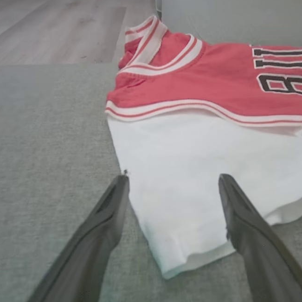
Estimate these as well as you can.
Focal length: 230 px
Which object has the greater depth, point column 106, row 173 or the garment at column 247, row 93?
garment at column 247, row 93

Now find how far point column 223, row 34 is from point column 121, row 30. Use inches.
48

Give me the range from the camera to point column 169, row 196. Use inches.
5

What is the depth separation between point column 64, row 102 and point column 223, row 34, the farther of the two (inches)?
10

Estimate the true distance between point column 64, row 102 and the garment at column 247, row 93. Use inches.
6

